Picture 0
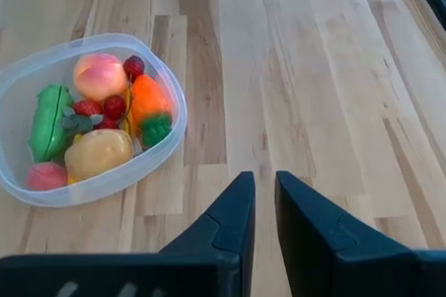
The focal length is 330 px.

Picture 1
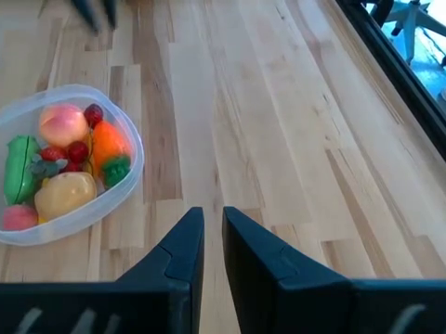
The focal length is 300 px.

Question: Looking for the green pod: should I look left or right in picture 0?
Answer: left

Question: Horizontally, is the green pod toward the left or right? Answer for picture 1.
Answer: left

